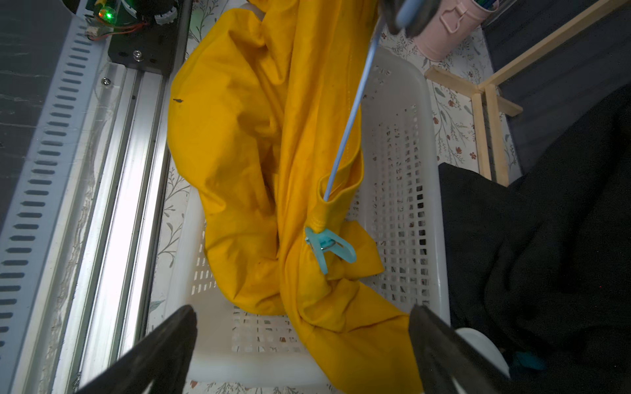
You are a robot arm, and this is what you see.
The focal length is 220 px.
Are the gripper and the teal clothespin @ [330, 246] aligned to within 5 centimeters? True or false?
True
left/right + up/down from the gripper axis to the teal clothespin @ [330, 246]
Right by 1.8 centimeters; down by 2.7 centimeters
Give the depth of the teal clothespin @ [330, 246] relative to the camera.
17.7 centimeters
